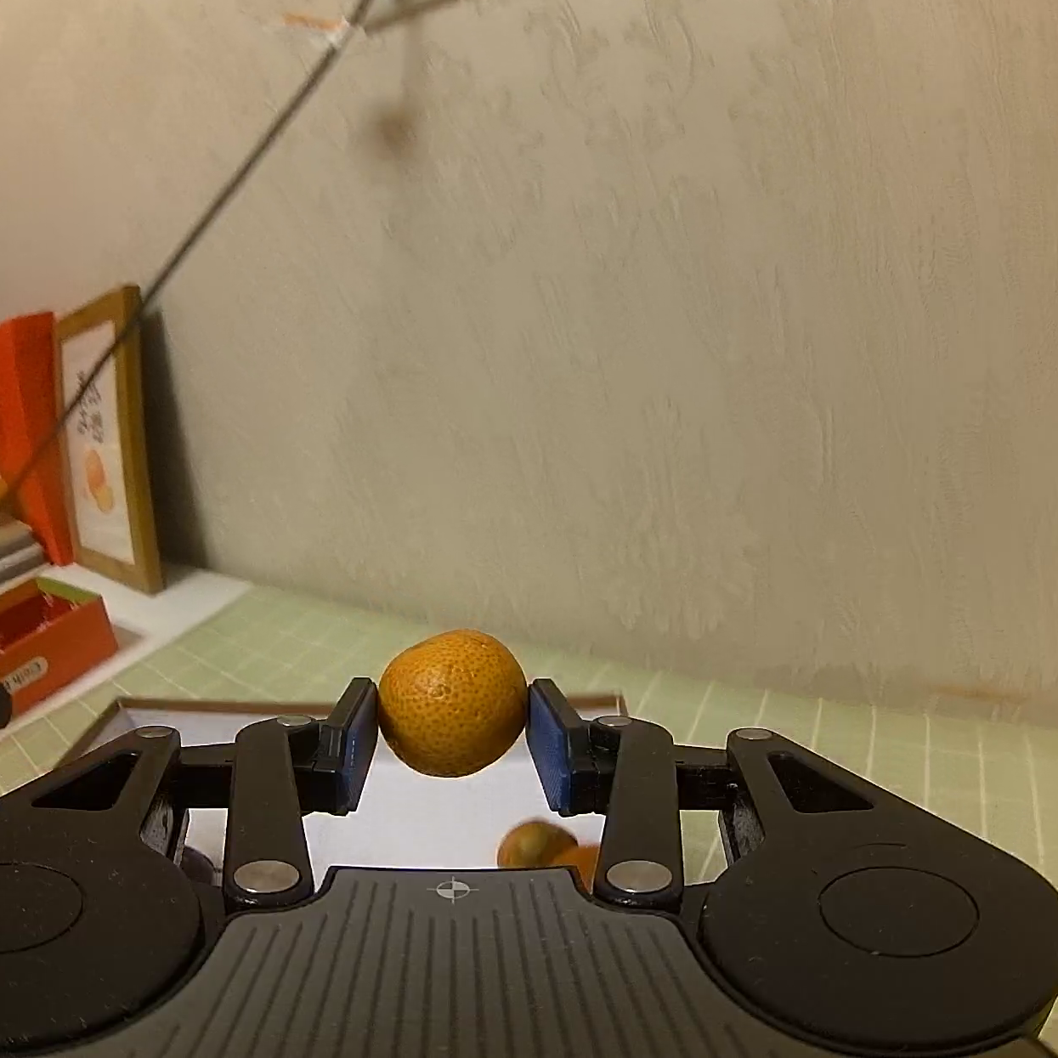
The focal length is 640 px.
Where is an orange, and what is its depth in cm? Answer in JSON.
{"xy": [451, 698], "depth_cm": 12.5}
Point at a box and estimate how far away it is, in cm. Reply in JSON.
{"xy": [40, 634], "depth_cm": 46.0}
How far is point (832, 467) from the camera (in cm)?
32.5
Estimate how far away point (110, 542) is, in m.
0.69
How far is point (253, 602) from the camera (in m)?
0.59
